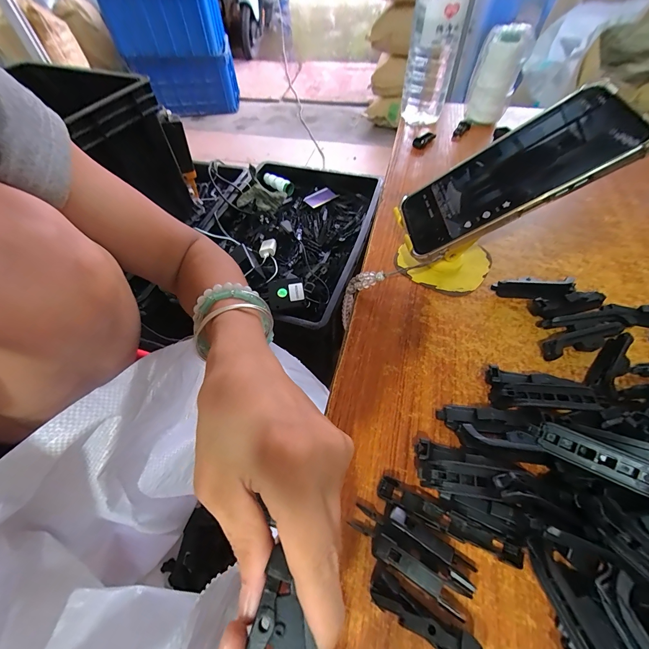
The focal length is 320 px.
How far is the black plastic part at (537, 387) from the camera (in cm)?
24.2
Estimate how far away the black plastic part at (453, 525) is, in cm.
19.7
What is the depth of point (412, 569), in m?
0.181
